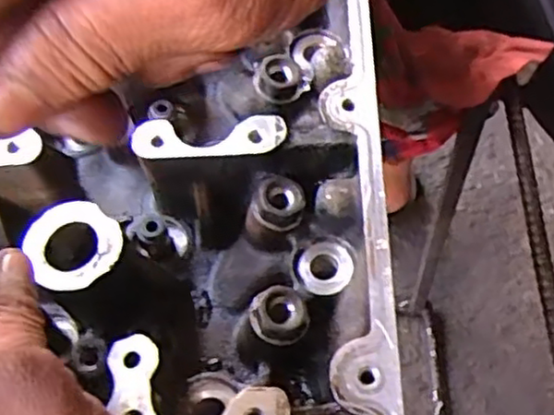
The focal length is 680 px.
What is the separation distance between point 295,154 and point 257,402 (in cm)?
9.8

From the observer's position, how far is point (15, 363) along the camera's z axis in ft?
0.562

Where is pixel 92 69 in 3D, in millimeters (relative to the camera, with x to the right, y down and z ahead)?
(-43, -32, 159)

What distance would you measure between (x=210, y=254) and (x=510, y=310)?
572 mm

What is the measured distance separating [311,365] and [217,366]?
3.9 cm

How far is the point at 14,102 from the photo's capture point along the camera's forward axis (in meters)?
0.160

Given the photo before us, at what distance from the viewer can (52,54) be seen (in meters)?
0.156

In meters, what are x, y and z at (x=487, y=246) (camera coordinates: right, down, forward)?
(0.251, 0.047, 0.811)

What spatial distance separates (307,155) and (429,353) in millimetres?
533

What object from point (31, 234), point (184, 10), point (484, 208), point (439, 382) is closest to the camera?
point (184, 10)

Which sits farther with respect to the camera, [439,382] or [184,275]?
[439,382]

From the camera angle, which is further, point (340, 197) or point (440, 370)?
point (440, 370)

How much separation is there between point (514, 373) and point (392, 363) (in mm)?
585

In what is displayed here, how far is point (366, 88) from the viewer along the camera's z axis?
0.264m

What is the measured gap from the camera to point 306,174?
0.273 meters

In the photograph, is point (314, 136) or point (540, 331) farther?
point (540, 331)

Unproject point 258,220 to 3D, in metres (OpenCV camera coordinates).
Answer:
(-0.007, 0.005, 0.261)

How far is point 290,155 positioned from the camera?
0.859ft

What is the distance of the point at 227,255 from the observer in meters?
0.285

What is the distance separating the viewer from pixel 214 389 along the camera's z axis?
25.1 cm

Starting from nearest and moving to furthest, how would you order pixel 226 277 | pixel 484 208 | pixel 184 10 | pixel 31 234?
1. pixel 184 10
2. pixel 31 234
3. pixel 226 277
4. pixel 484 208

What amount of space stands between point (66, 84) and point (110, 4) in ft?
0.074

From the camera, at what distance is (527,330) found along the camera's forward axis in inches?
29.79
